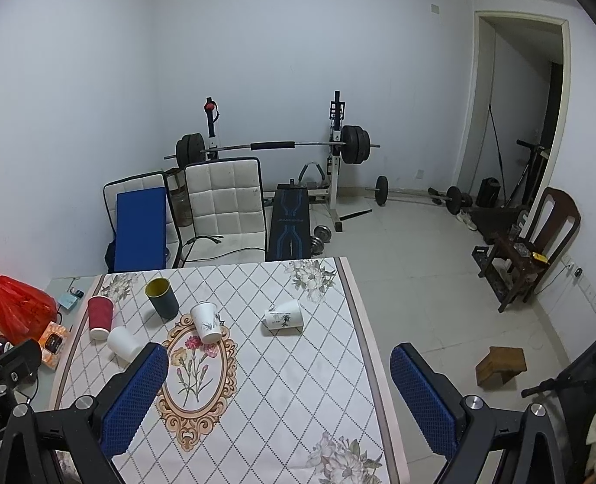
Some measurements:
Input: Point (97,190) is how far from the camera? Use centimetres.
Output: 119.0
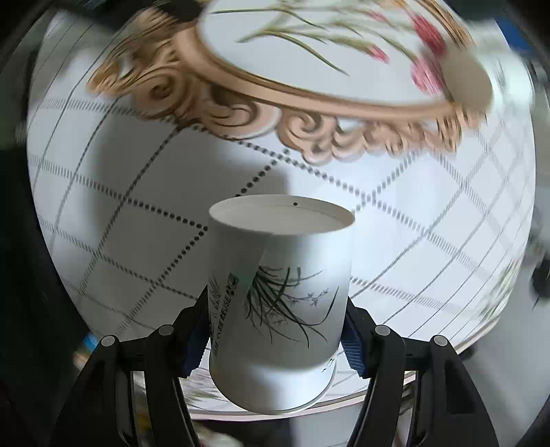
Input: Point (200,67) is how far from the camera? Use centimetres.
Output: 9.8
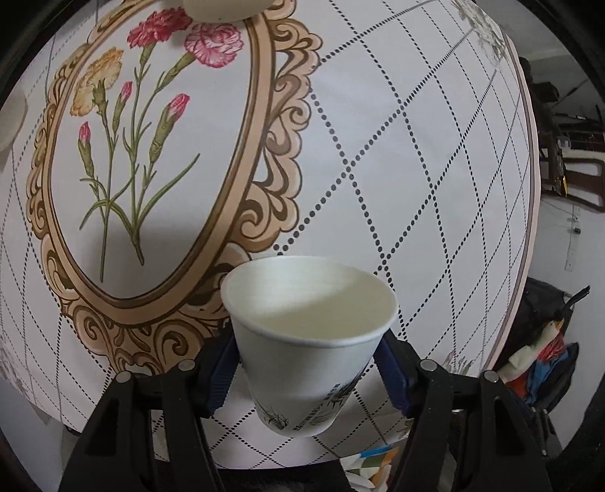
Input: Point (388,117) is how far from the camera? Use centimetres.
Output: 13.1
